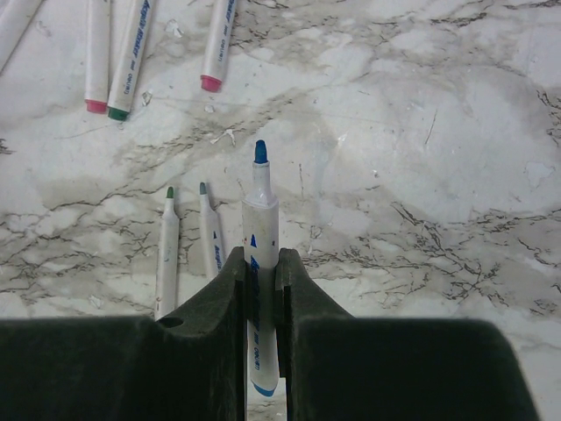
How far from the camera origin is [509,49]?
196 millimetres

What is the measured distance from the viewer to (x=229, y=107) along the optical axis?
0.214m

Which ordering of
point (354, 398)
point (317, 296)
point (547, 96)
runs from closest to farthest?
point (354, 398) < point (317, 296) < point (547, 96)

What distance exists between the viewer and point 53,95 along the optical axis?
0.222 meters

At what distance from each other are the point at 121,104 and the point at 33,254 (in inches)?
4.96

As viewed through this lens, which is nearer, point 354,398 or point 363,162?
point 354,398

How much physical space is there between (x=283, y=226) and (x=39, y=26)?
20.0 cm

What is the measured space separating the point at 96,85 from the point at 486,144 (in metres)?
0.239

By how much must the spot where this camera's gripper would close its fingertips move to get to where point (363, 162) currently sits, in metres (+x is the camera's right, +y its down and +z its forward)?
(0.057, -0.049, 0.063)

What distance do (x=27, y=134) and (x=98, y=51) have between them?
0.076m

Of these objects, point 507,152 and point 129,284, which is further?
point 129,284

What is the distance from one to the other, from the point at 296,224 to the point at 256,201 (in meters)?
0.106

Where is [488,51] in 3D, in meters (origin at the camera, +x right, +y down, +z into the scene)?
(0.119, -0.093, 0.197)

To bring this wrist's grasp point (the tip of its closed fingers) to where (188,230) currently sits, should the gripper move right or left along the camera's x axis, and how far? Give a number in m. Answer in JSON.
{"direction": "left", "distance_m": 0.055}

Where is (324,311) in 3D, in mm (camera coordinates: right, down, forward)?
(10, 23, 80)

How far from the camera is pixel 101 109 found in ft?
0.709

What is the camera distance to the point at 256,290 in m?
0.096

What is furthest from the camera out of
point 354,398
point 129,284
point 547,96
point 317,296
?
point 129,284

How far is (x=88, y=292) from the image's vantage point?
0.241 m

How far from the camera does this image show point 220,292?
0.094 meters

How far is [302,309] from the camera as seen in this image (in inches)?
3.21

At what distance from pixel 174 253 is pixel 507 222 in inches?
8.25

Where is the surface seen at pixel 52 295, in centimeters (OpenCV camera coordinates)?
(-16.4, 5.9, 24.4)

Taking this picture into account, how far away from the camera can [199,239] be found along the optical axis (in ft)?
0.748

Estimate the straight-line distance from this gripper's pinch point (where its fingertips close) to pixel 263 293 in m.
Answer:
0.045

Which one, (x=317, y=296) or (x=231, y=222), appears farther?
(x=231, y=222)

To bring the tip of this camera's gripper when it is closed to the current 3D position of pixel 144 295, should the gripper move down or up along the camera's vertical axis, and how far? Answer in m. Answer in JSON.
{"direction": "down", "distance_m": 0.039}
